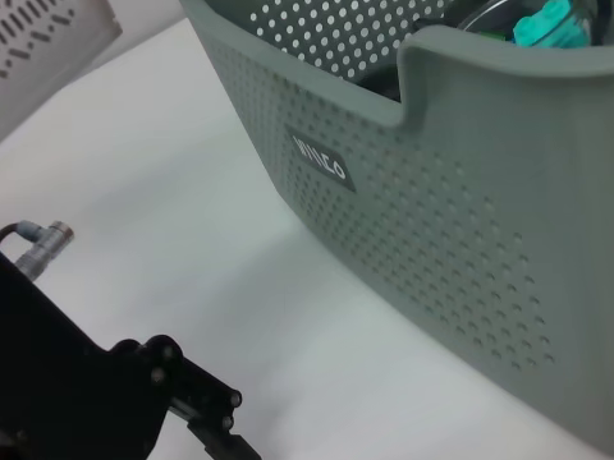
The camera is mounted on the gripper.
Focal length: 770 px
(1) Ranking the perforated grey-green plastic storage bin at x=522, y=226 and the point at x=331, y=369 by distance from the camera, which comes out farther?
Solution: The point at x=331, y=369
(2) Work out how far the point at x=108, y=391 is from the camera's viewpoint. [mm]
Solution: 278 mm
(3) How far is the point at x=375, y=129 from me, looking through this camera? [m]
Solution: 0.275 m
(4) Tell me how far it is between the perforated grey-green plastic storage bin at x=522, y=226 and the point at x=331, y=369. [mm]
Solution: 182 mm
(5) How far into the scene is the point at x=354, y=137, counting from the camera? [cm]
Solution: 29.7 cm
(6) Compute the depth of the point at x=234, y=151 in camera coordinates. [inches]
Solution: 23.2 in
